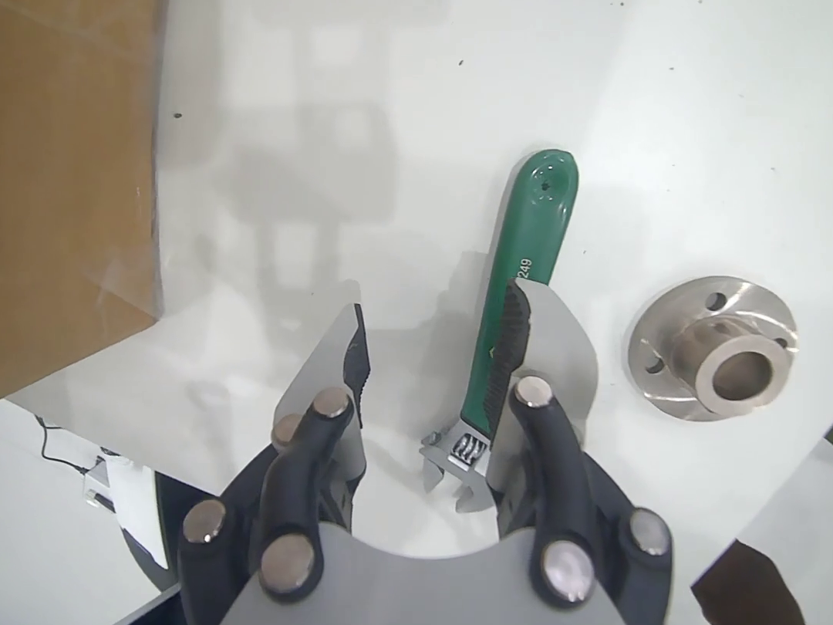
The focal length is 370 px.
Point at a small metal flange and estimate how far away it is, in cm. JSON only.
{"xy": [712, 351], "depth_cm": 11.7}
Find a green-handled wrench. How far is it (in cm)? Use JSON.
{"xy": [544, 192], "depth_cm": 12.3}
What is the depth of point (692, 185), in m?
0.12
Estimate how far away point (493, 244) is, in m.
0.14
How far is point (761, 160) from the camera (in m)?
0.12
